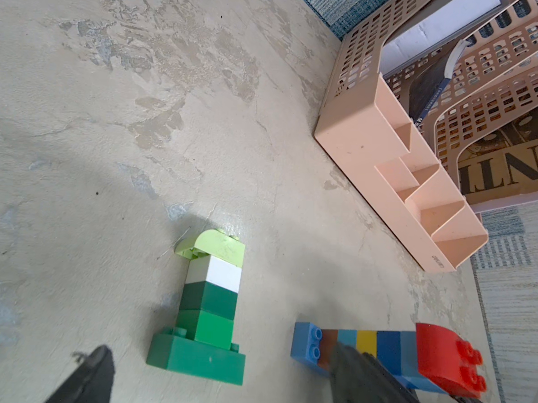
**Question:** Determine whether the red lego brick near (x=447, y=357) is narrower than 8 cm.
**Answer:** yes

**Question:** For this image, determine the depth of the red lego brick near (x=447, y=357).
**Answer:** The red lego brick near (x=447, y=357) lies at roughly 20.3 cm from the camera.

